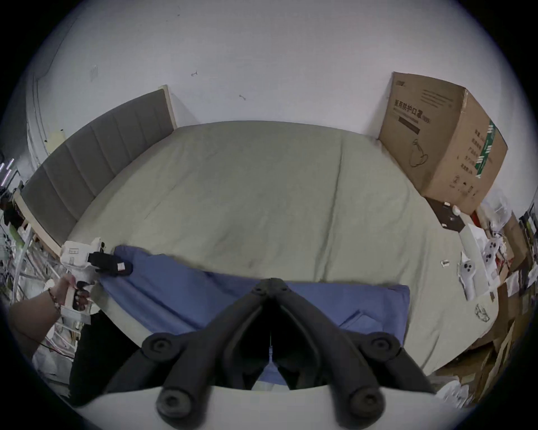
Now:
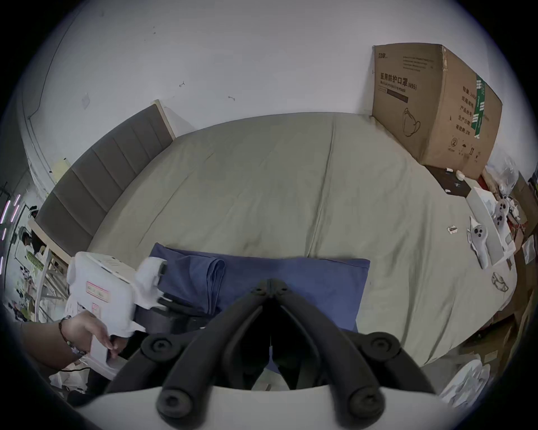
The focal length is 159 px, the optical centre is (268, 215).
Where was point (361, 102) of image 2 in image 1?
[370, 124]
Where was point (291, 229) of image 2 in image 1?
[299, 250]
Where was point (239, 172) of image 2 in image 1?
[245, 179]
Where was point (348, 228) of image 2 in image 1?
[355, 255]
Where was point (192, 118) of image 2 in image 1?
[198, 111]
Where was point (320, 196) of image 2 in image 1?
[329, 218]
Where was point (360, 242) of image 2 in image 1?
[365, 270]
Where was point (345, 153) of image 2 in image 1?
[354, 175]
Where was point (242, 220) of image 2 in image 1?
[247, 233]
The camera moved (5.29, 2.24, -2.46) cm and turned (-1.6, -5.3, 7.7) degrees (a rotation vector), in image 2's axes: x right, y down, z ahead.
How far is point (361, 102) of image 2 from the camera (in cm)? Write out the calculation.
Match in image 1: (370, 124)
Lens distortion: too large to triangulate
Estimated depth ≈ 75.0 cm
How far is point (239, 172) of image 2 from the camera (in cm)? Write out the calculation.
Match in image 1: (245, 179)
Lens distortion: small
Corrected for the turn = (245, 179) rotated by (1.6, 5.3, -7.7) degrees = (255, 177)
Parallax in x = 255 − 239 = 16 px
Pixels from centre = 255 − 268 = -13 px
Depth = (focal length × move right − pixels from centre × move ahead) ÷ parallax = (159 × 5.29 − (-13) × (-2.46)) ÷ 16 = (841.11 − 31.98) ÷ 16 = 809.13 ÷ 16 = 50.6 cm
